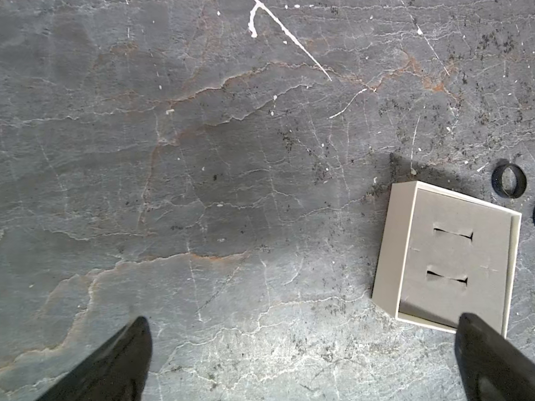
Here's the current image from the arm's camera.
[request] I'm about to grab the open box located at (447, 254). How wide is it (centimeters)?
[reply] Looks like 7.9 cm.
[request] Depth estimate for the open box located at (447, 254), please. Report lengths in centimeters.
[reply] Roughly 18.3 cm.
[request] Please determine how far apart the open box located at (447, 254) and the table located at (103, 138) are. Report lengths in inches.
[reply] Looks like 8.2 in.
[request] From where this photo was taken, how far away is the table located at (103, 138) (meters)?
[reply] That's 0.174 m.
